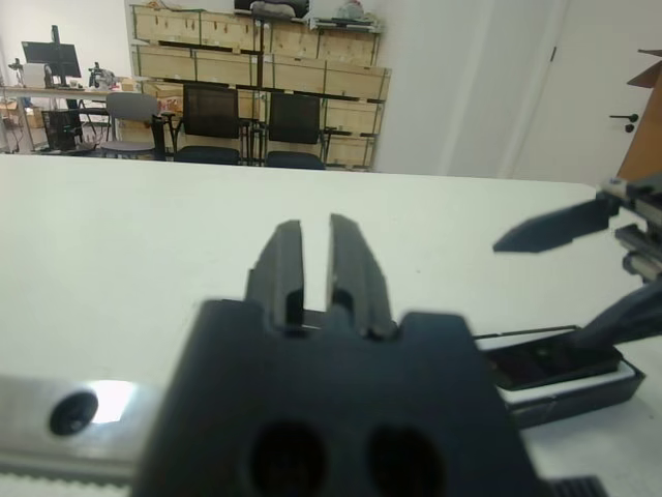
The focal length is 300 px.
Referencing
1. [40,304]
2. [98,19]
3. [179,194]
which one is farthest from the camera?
[98,19]

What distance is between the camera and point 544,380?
0.16m

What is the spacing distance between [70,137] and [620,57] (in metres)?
4.53

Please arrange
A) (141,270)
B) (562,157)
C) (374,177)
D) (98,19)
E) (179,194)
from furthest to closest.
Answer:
(98,19)
(562,157)
(374,177)
(179,194)
(141,270)

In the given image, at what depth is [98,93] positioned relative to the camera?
7.775 ft

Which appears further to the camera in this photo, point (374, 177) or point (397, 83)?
point (397, 83)

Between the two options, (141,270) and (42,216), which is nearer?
(141,270)

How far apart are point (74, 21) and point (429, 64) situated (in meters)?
3.18

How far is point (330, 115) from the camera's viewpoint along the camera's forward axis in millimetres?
2449

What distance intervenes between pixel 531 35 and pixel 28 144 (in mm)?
4628

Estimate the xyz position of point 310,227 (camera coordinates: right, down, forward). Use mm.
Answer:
(-2, -28, 377)

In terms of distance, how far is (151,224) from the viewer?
0.34 meters

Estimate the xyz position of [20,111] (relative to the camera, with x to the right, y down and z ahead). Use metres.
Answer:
(-2.897, -1.373, 2.936)

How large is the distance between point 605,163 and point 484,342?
269.7 cm

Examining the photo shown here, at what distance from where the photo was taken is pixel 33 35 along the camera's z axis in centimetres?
269.5

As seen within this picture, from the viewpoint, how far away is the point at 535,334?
7.85 inches

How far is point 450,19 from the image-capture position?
2.31 metres

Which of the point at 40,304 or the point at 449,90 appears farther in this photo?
the point at 449,90

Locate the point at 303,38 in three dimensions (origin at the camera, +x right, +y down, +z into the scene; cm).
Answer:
(-6.8, -159.6, 230.6)

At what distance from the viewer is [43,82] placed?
8.356ft

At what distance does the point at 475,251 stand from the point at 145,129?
7.710ft

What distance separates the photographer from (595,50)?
6.702 ft

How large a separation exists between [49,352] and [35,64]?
358.6 cm
